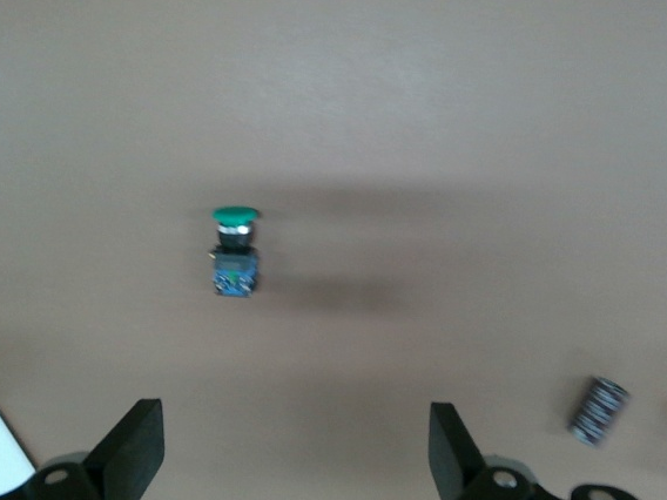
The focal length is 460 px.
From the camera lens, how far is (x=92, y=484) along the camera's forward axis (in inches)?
4.33

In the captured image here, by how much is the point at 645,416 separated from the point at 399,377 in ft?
0.83

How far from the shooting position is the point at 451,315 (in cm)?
44.1

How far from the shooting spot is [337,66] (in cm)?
38.9

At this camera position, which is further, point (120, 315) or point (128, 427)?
point (120, 315)

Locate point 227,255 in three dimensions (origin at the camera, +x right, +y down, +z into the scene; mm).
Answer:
(-95, 5, 407)

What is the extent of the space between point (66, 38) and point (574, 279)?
0.51 meters

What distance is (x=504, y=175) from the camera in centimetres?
40.6

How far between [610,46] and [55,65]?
0.48 meters

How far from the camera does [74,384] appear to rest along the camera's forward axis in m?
0.48

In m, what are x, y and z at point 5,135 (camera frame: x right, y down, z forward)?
(-0.303, -0.106, 0.414)

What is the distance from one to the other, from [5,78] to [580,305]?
0.57 metres

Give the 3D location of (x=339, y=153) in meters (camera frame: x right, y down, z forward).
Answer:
(0.006, -0.087, 0.407)

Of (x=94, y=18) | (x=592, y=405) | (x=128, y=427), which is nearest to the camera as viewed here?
(x=128, y=427)

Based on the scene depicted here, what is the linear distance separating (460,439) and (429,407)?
1.205 ft

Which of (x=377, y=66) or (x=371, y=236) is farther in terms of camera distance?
(x=371, y=236)

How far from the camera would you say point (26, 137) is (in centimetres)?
41.4

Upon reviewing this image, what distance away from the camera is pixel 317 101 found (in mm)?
397

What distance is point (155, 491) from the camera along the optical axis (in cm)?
50.6

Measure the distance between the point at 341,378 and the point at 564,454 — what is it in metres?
0.25

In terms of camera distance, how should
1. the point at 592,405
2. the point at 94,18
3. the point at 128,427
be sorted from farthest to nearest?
the point at 592,405, the point at 94,18, the point at 128,427

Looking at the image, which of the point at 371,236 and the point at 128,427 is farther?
the point at 371,236

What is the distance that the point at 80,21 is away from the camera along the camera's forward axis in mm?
387
